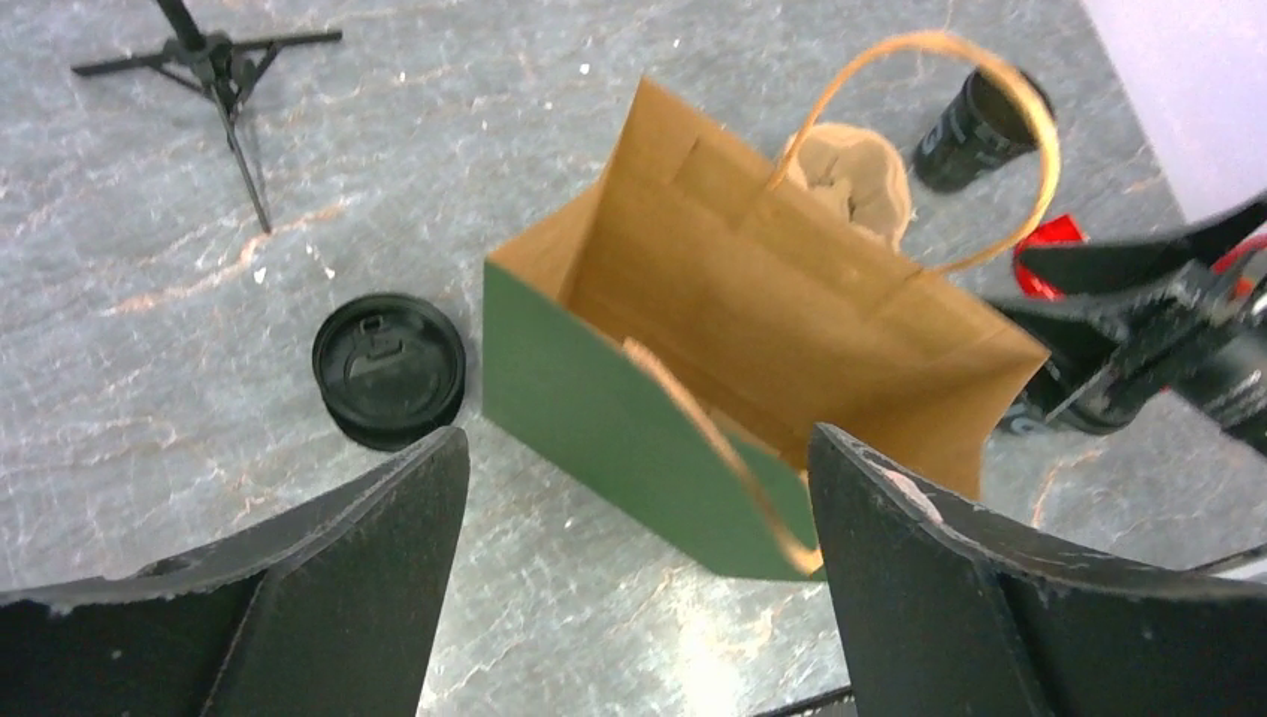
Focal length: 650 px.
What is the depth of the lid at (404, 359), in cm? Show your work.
Physical span ~ 9.2 cm
Edges: (325, 402), (455, 332)
Span in pixels = sqrt((455 - 325)**2 + (402 - 332)**2) = 148 px
Distance from the camera = focal length * physical span / span in pixels = 650 * 9.2 / 148 = 40.4 cm
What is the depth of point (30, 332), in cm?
42.7
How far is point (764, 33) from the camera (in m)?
0.647
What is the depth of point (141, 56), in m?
0.478
